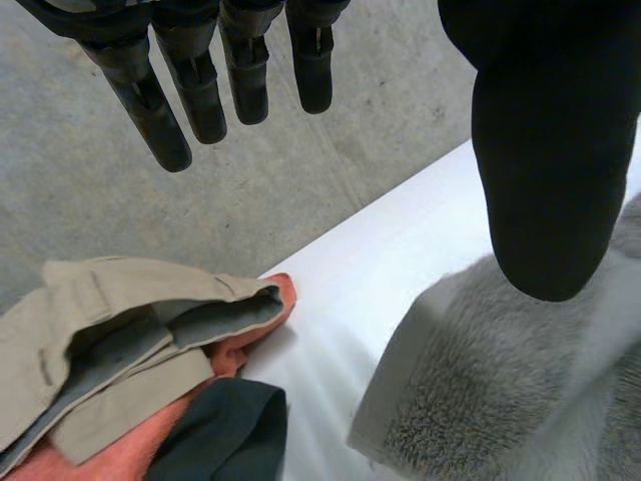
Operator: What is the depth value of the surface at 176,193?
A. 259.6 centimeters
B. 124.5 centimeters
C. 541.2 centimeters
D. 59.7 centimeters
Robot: D
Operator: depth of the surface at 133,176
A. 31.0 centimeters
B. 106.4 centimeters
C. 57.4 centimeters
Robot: C
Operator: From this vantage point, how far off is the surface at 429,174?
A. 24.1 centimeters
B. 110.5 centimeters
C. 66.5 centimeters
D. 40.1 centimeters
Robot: C
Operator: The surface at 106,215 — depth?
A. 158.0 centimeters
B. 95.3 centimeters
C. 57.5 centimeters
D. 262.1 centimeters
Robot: C
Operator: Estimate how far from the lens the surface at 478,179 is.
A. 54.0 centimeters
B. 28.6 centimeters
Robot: A
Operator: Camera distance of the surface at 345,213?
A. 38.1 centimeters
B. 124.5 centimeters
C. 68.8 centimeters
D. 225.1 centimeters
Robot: C
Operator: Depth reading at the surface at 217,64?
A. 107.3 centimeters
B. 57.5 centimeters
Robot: B
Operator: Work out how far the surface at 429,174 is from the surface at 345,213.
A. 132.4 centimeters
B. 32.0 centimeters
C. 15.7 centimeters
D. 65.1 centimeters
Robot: C
